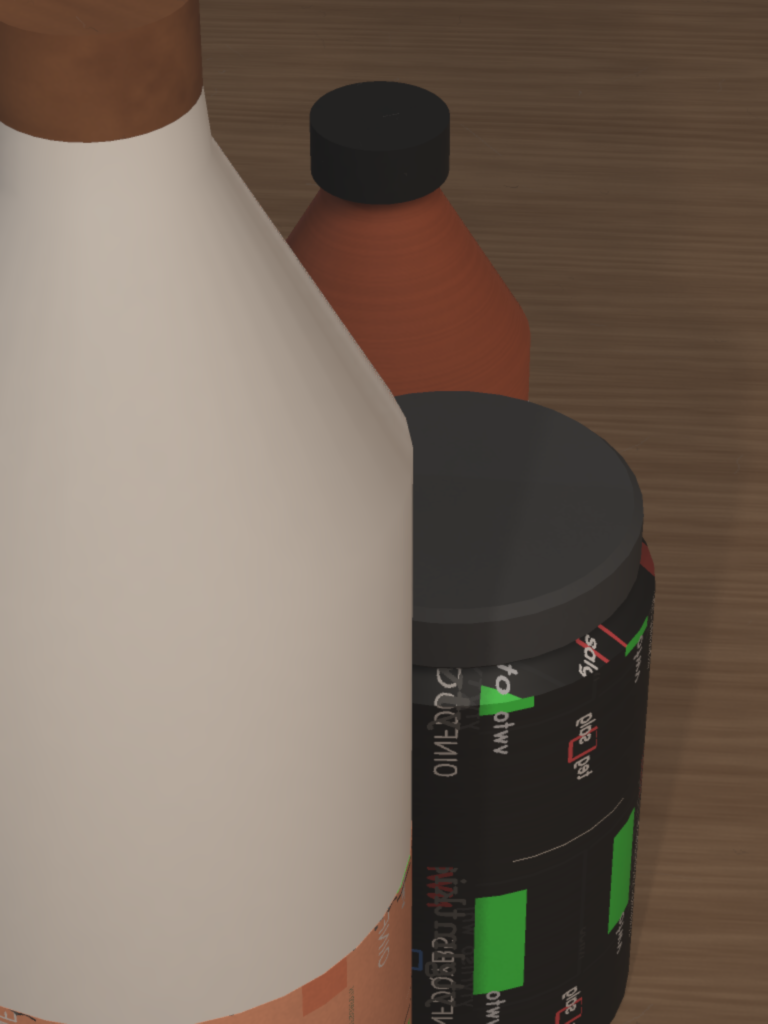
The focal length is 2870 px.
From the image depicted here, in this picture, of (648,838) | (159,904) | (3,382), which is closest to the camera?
(3,382)

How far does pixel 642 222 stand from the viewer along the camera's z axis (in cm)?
92.5

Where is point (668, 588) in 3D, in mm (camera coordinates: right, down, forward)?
(77, 21, 776)

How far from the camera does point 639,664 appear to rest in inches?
22.95

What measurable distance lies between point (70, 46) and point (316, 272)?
0.814 ft

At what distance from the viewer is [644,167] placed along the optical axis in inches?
37.48

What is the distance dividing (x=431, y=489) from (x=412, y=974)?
0.344 feet

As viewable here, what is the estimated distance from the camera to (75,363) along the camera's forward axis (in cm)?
39.0

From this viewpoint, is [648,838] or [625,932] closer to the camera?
[625,932]

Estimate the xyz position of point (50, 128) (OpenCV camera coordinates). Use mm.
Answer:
(-44, -51, 381)

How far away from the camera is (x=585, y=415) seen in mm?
840

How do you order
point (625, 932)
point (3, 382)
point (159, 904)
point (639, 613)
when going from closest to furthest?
1. point (3, 382)
2. point (159, 904)
3. point (639, 613)
4. point (625, 932)

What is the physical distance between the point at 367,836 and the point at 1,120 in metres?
0.129

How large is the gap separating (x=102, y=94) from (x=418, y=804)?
231 millimetres

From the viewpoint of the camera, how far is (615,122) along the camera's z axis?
0.976 m

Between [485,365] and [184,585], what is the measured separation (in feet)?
0.781

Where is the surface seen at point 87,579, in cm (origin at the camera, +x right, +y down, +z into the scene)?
(-4.1, 0.9, 39.5)

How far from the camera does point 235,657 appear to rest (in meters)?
0.404

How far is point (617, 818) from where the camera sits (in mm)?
602

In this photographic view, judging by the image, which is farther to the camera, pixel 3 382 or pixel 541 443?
pixel 541 443

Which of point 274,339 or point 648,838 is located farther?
point 648,838

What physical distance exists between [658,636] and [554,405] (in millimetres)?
108

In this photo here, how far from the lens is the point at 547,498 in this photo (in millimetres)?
578
